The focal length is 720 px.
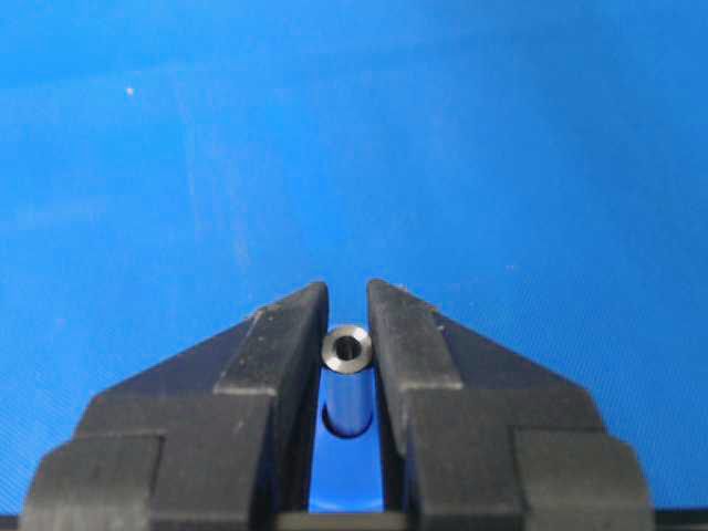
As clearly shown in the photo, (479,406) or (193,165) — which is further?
(193,165)

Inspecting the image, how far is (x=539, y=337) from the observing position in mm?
253

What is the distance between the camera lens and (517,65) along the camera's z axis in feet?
1.04

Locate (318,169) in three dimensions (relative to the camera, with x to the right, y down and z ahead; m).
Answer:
(-0.012, -0.042, 0.282)

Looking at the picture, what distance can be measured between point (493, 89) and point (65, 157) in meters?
0.18

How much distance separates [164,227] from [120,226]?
16mm

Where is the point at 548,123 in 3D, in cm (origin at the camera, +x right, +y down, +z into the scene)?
(8.3, -6.4, 30.1)

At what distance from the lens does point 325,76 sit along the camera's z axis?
30.6cm

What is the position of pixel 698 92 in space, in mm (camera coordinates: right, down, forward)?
(153, -81, 315)

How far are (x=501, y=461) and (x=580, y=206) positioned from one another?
221 mm

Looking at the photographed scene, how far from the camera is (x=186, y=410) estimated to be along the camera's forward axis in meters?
0.09

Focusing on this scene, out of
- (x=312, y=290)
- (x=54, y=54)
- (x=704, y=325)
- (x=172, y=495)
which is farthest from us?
(x=54, y=54)

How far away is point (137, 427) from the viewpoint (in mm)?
85

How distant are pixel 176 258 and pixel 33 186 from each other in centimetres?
6.4

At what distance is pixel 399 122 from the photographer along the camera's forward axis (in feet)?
0.97

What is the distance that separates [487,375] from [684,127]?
0.25 m

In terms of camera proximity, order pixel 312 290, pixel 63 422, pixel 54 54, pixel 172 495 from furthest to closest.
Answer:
pixel 54 54, pixel 63 422, pixel 312 290, pixel 172 495

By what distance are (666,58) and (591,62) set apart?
3.6 cm

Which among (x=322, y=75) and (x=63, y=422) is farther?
(x=322, y=75)

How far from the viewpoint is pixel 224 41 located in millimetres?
312

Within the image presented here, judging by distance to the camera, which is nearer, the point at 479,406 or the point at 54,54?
the point at 479,406

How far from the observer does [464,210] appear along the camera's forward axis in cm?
27.7

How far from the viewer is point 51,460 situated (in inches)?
3.13
